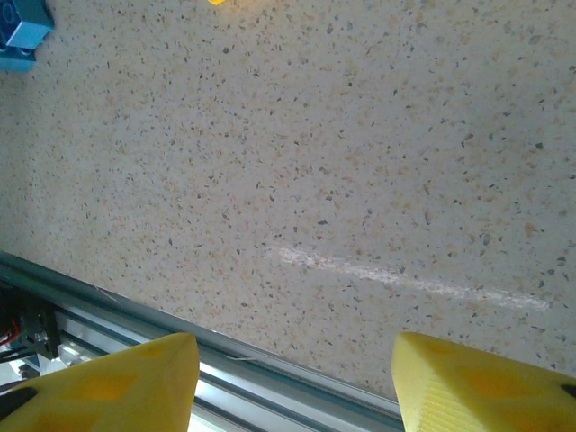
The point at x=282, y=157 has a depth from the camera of 0.20 meters.
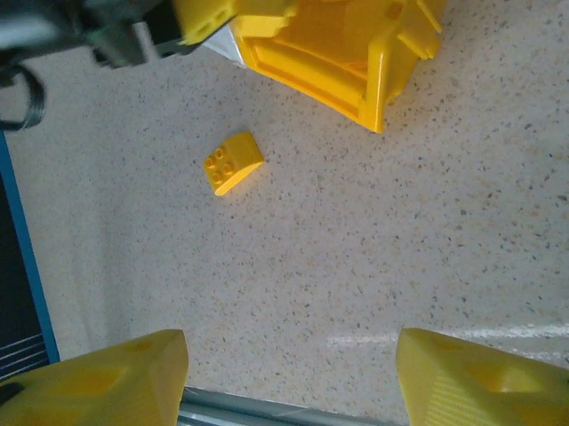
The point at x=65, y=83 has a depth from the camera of 0.50 meters.
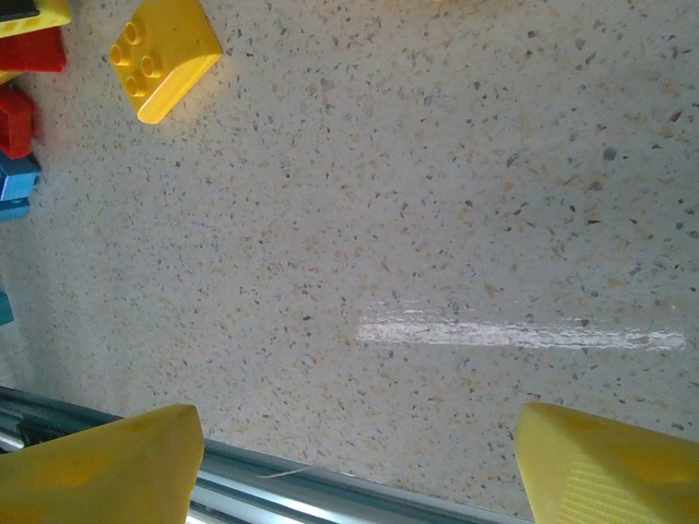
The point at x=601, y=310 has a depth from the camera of 0.15 meters.
